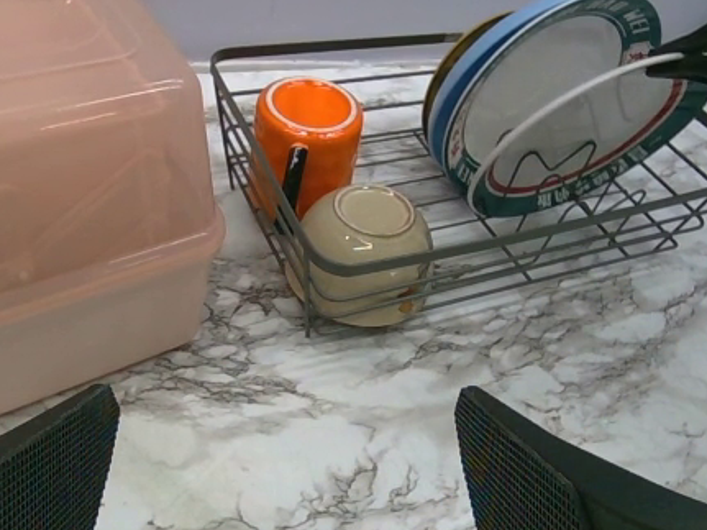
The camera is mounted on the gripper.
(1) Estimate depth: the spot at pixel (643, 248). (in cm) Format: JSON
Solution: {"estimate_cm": 62.6}
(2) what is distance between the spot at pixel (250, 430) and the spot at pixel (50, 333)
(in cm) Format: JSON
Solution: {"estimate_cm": 14.2}
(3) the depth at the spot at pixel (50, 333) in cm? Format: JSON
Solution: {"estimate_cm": 35.1}
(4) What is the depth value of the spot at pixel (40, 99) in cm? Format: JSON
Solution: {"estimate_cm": 28.8}
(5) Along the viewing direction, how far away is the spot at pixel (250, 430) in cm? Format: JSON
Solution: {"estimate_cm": 41.7}
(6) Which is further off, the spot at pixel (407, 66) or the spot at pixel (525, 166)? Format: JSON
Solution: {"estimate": "spot at pixel (407, 66)"}
